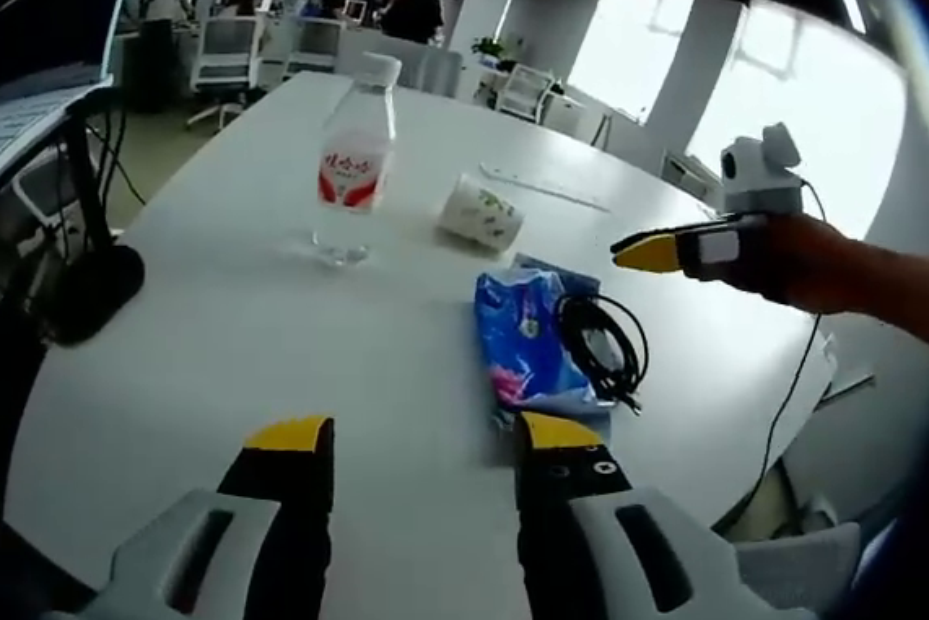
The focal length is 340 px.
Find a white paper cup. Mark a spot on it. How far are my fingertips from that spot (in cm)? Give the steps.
Where the fingertips would meet: at (418, 401), depth ≈ 12.4 cm
White paper cup: at (480, 212), depth ≈ 33.8 cm
Forward = object depth - fingertip depth = 33.8 - 12.4 = 21.4 cm
Right of the fingertips ≈ 5.8 cm
Down from the fingertips ≈ -10.7 cm
Distance = √(forward² + right² + down²) = √(21.4² + 5.8² + (-10.7)²) = 24.6 cm
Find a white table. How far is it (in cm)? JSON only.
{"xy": [220, 370], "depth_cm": 18.5}
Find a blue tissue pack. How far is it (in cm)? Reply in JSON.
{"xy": [526, 329], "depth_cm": 26.9}
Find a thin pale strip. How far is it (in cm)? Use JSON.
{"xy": [545, 186], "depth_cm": 59.5}
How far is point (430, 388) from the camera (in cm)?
22.4
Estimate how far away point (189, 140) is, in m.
1.905
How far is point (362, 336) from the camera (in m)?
0.242
